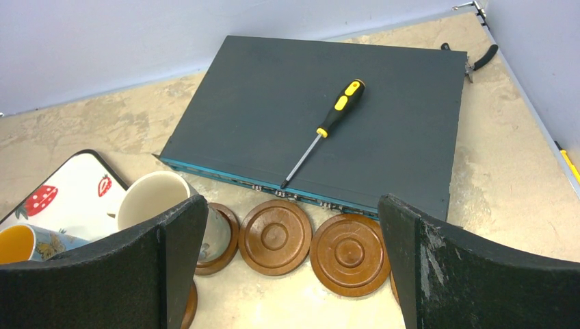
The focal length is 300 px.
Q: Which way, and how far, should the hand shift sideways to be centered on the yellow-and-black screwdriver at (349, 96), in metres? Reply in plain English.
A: The lateral shift required before the jaws line up with the yellow-and-black screwdriver at (349, 96) is 0.080 m right.
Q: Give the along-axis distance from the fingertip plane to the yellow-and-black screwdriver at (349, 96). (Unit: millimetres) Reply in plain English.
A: The approach-axis offset between the TCP and the yellow-and-black screwdriver at (349, 96) is 273 mm.
